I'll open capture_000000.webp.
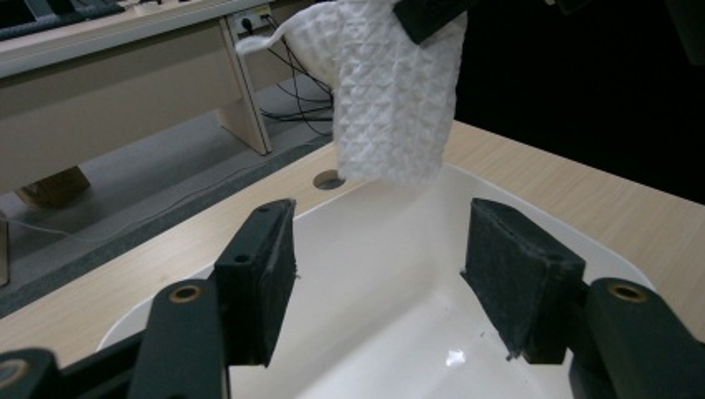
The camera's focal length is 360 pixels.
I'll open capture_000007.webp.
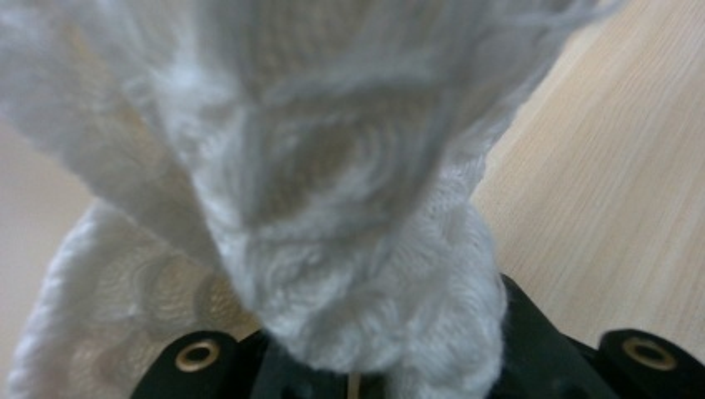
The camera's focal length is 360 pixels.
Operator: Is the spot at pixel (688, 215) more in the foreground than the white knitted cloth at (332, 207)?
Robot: nope
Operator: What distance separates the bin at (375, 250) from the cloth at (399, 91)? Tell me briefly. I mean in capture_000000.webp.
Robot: roughly 0.148 meters
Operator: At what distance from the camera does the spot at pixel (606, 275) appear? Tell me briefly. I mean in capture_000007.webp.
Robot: About 0.150 meters from the camera.
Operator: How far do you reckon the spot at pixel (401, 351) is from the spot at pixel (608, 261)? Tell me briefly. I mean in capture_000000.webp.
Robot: I get 0.179 meters.
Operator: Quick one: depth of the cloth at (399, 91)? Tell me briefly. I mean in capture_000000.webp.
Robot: The depth is 0.197 meters.
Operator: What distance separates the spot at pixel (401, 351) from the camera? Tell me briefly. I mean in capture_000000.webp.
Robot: 0.319 meters, roughly.
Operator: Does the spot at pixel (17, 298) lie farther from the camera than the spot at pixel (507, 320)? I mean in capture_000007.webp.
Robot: yep
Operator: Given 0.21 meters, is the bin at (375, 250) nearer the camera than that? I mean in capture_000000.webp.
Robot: nope
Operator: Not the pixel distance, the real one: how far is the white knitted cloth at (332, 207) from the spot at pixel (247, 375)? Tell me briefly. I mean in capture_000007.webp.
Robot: About 0.034 meters, straight-line.
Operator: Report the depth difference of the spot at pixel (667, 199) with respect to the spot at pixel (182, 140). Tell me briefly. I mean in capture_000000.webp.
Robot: Estimated -1.794 meters.
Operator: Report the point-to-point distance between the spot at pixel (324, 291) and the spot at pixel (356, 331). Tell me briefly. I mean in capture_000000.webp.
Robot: I'd say 0.068 meters.
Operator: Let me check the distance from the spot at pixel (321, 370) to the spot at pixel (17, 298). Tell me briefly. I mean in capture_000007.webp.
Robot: The distance is about 0.207 meters.
